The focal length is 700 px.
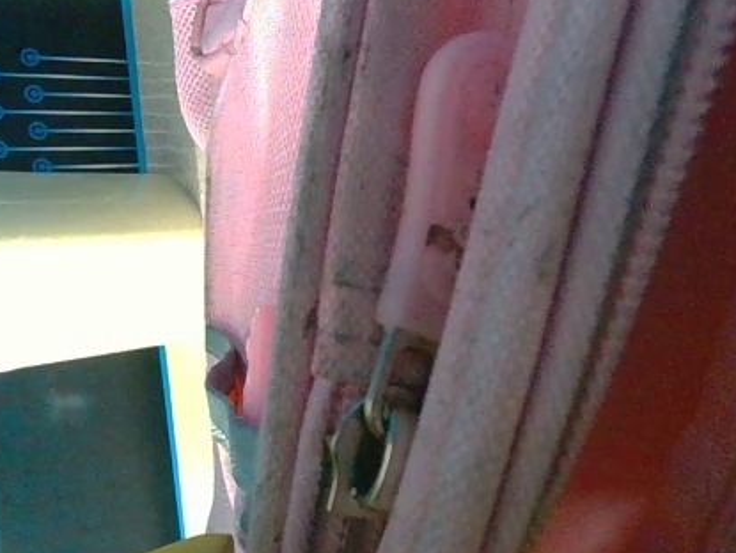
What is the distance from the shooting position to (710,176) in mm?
83

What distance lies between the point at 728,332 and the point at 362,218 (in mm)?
50

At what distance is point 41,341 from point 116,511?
289 millimetres

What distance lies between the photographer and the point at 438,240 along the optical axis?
63 millimetres

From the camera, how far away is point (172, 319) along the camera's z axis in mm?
540

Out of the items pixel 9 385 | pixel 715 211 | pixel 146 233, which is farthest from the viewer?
pixel 9 385

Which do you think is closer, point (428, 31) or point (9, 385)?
point (428, 31)

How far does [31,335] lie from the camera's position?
481 millimetres

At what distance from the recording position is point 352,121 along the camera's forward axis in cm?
6.5

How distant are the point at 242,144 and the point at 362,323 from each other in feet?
0.501

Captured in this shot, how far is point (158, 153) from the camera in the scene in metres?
0.621

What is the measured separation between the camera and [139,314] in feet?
1.715

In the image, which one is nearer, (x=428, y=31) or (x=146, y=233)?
(x=428, y=31)

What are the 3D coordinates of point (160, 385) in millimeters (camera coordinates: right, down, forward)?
(-222, 117, 724)

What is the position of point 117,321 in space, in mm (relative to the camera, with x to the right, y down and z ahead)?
(-191, 34, 515)

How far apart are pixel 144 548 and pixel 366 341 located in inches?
29.13

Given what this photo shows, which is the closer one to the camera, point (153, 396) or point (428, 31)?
point (428, 31)

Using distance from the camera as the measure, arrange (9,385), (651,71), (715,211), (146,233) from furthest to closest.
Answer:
(9,385)
(146,233)
(715,211)
(651,71)

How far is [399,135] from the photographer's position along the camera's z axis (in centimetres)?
6.5

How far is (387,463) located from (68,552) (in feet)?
2.403

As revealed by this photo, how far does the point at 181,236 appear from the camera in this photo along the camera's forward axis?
0.517m

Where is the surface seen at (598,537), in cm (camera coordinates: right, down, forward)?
(3.1, 3.6, 9.5)

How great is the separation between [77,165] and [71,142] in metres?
0.023
